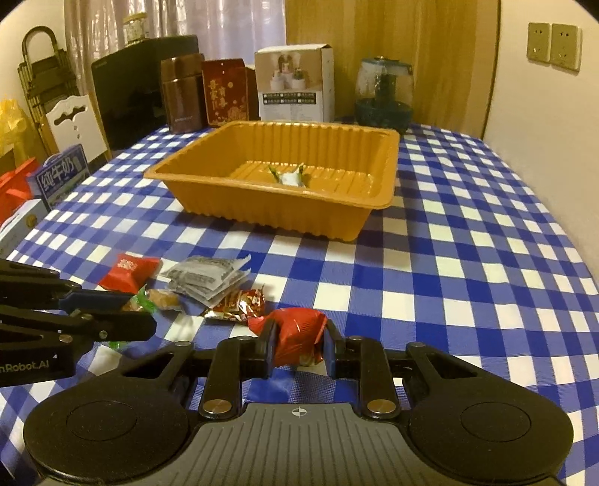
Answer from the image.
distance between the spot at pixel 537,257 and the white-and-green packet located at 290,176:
32.5 centimeters.
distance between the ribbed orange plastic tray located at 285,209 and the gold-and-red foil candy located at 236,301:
10.5 centimeters.
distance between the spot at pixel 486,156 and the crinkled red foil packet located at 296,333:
58.9 centimeters.
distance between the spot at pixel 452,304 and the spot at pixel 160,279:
26.9 centimeters.
